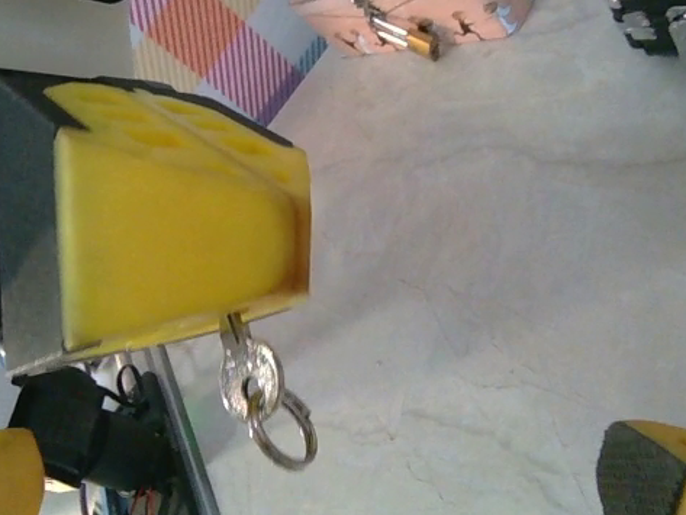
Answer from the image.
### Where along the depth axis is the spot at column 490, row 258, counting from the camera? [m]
0.38 meters.

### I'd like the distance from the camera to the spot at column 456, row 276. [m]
0.39 meters.

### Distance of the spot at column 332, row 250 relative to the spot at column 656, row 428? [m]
0.41 meters.

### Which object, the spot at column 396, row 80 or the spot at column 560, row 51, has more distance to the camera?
The spot at column 396, row 80.

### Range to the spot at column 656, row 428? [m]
0.09 meters.

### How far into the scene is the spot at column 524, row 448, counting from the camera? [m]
0.31 meters.

